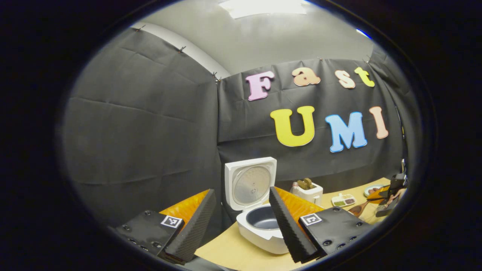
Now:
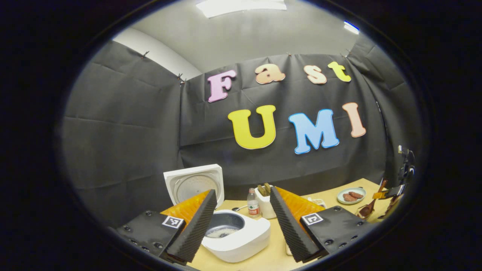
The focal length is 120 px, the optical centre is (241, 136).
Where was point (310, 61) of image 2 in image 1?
[339, 66]
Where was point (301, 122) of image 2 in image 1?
[336, 123]
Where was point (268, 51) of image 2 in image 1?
[298, 54]
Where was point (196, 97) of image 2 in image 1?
[234, 95]
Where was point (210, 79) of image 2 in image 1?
[248, 79]
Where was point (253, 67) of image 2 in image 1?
[289, 69]
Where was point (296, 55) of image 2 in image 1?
[326, 60]
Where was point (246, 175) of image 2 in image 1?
[285, 171]
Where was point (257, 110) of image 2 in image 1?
[298, 110]
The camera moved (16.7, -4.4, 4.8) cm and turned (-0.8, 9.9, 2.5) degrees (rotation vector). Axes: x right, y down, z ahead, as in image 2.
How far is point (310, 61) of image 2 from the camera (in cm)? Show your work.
Match in image 1: (339, 66)
Lens distortion: too large to triangulate
Estimated depth ≈ 79.1 cm
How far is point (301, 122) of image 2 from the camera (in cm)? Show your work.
Match in image 1: (336, 123)
Lens distortion: too large to triangulate
Estimated depth ≈ 77.5 cm
